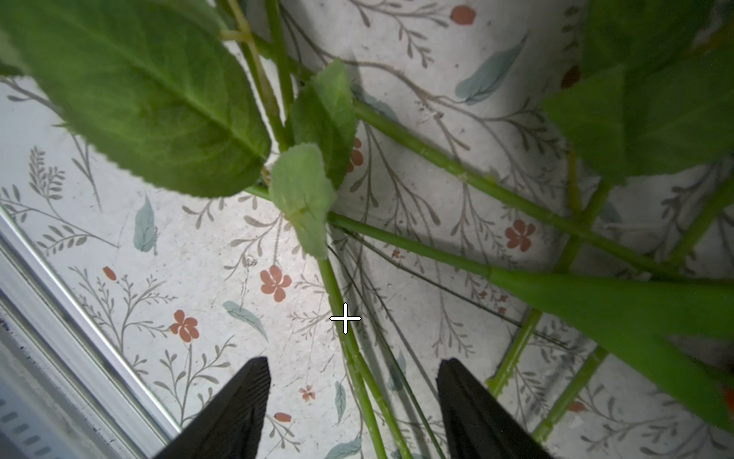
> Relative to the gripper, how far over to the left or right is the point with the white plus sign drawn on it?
Left 0.6 centimetres.
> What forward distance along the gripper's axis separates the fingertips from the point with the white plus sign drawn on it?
3.7 centimetres.
